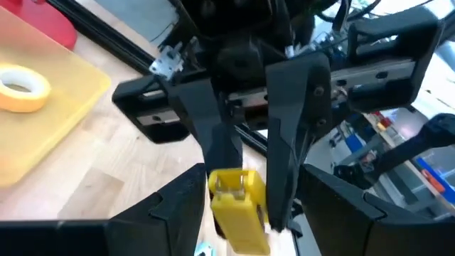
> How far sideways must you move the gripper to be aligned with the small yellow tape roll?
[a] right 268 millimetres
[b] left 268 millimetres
b
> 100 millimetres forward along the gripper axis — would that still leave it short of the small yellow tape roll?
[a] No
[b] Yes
b
